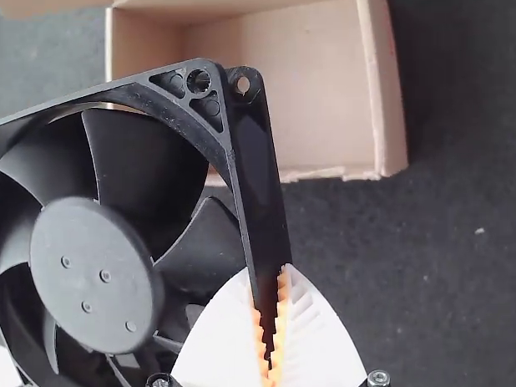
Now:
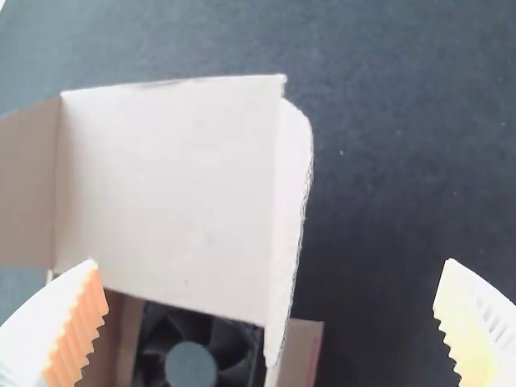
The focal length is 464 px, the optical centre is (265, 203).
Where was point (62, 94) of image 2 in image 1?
out of view
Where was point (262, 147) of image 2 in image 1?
out of view
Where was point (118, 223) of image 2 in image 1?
out of view
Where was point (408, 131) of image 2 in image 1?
out of view
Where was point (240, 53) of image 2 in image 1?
out of view
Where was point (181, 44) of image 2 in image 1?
out of view
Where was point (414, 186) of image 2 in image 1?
out of view
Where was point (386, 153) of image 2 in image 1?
out of view
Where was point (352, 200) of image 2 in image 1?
out of view
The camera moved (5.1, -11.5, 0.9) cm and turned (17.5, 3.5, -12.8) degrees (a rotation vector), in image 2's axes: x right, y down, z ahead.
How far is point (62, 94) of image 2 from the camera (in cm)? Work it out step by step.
In image 1: out of view, so can't triangulate
Estimated depth: about 27.5 cm
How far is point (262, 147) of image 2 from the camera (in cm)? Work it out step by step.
In image 1: out of view, so can't triangulate
Estimated depth: about 22.1 cm
